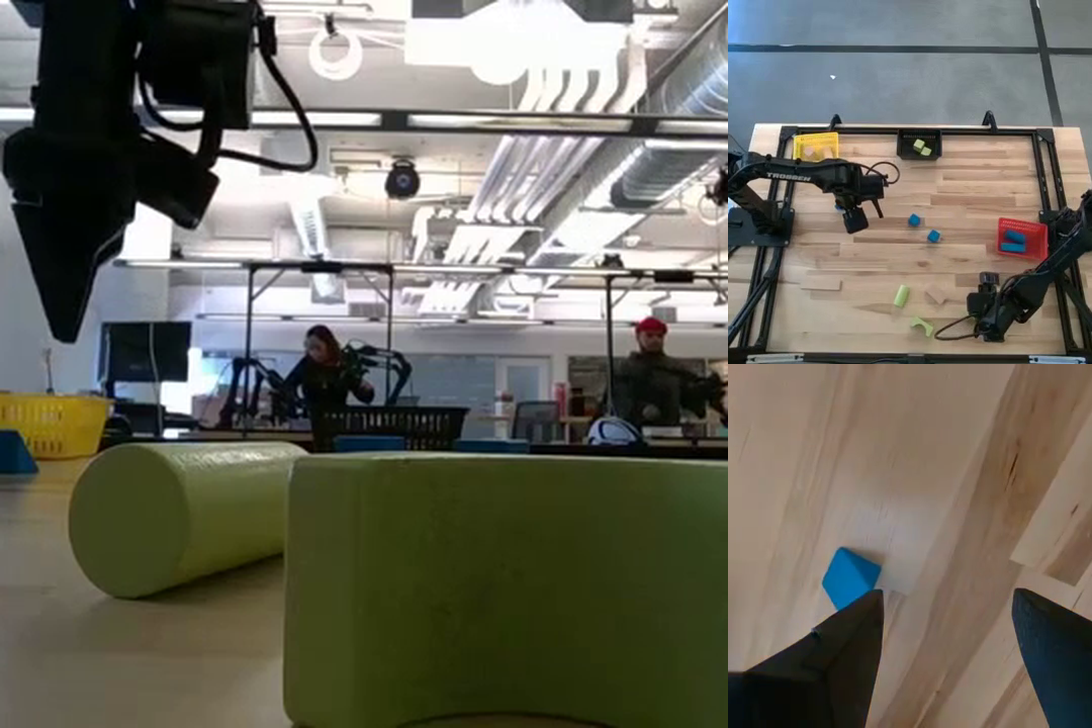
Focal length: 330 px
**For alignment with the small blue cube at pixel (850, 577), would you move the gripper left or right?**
left

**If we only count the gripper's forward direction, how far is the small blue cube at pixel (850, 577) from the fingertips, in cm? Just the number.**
7.2

